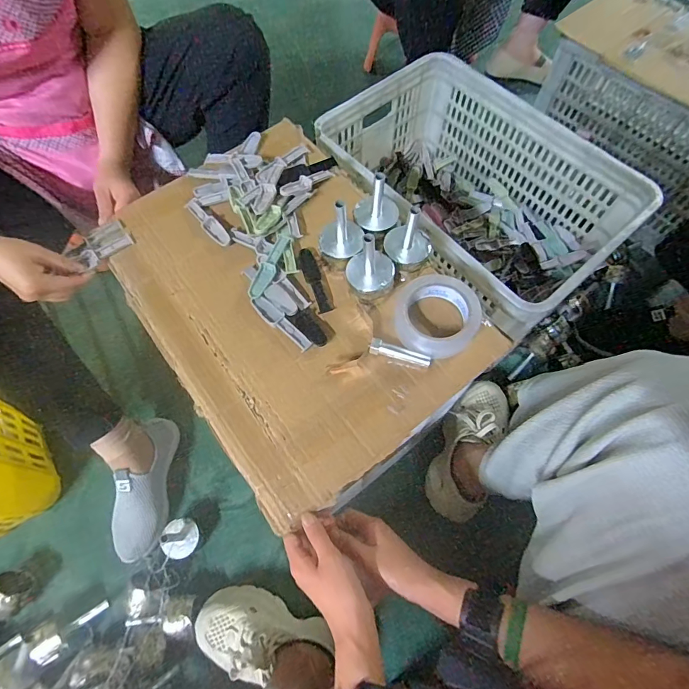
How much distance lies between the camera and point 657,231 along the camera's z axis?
0.920 m

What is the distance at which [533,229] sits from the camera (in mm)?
843

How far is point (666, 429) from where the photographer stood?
313 mm

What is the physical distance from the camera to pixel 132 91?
63.9cm

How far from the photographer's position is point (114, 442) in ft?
2.144

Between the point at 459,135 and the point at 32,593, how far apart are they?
3.924 ft

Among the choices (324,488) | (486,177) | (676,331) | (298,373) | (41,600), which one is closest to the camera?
(324,488)

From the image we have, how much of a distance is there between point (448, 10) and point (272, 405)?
101.9 centimetres

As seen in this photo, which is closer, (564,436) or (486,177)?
(564,436)

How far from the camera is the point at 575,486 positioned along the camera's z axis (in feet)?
1.233

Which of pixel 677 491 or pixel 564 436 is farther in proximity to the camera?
pixel 564 436

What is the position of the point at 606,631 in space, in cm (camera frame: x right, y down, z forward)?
(23.1, 25.3, 35.4)

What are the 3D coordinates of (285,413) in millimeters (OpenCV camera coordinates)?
(-72, 83, 484)

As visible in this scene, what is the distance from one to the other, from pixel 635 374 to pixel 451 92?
0.754 m

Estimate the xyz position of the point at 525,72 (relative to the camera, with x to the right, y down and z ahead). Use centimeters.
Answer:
(53.7, -80.5, 118.9)

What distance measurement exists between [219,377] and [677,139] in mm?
1013

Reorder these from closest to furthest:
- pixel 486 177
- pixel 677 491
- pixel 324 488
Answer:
pixel 677 491
pixel 324 488
pixel 486 177

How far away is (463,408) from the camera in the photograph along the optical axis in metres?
0.735

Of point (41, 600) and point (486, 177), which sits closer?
point (41, 600)

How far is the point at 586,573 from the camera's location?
0.371 meters

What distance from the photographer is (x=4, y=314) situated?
1.895 ft

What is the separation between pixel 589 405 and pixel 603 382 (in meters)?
0.025

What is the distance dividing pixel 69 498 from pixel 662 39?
1.480m
